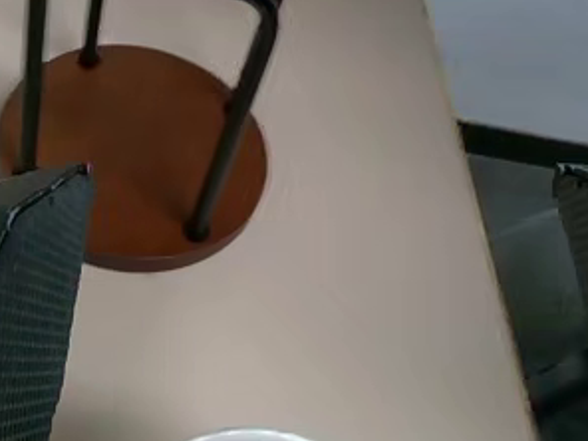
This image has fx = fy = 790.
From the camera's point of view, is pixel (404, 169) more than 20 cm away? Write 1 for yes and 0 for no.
1
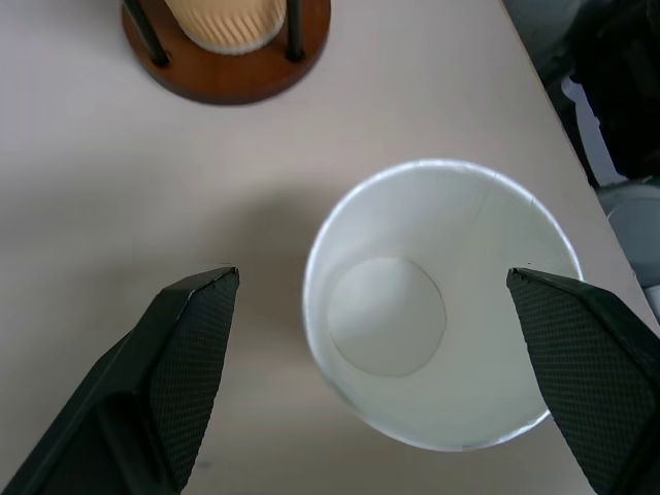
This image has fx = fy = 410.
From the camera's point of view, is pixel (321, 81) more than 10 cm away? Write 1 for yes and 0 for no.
1
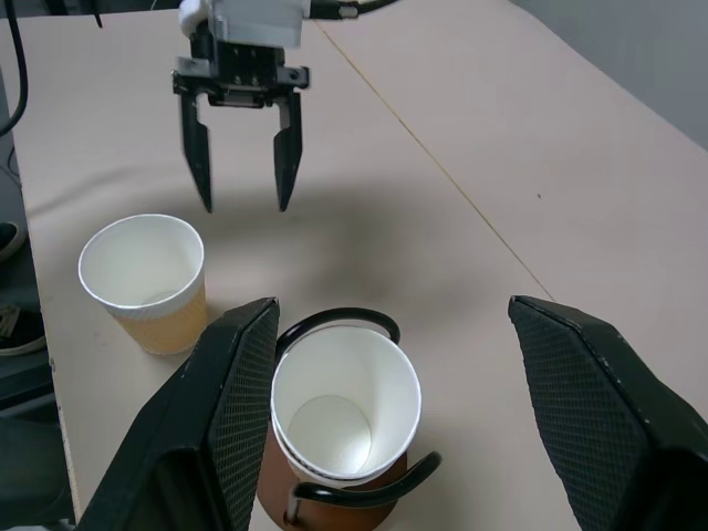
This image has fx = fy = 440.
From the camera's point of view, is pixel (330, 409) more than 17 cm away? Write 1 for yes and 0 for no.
1
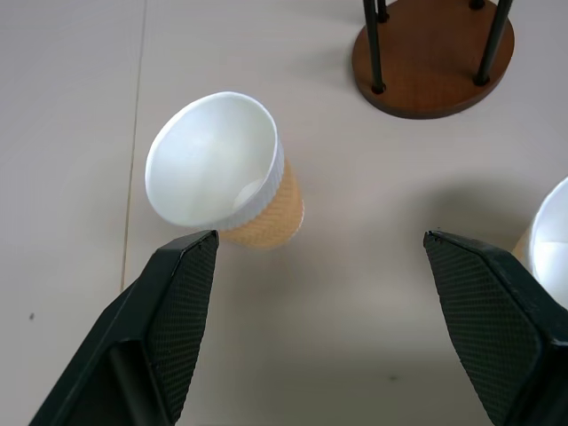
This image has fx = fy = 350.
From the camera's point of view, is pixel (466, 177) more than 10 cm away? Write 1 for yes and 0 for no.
1
